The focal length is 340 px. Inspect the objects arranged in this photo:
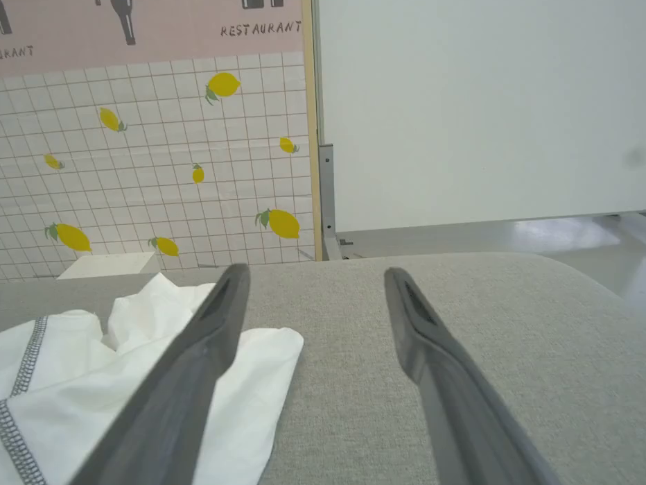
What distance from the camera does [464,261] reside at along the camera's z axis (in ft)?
1.455

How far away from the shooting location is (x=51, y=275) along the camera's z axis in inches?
38.29

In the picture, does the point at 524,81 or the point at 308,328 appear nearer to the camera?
the point at 308,328

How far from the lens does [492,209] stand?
118.2 centimetres

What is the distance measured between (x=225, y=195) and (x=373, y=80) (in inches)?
20.64

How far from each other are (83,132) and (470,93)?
104.6 cm

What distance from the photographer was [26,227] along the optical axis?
897mm

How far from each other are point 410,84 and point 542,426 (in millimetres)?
947

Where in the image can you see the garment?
(89, 390)

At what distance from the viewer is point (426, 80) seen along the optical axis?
38.49 inches

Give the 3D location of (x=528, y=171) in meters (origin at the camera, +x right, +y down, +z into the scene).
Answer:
(0.659, -0.230, 1.128)

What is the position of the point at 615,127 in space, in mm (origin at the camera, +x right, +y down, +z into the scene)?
(911, -359, 1083)

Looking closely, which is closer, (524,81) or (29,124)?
(29,124)

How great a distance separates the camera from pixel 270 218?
932mm

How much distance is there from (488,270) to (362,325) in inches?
7.57

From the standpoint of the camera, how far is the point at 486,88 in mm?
1000

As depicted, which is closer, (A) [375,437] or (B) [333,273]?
(A) [375,437]

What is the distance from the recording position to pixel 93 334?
24.3cm
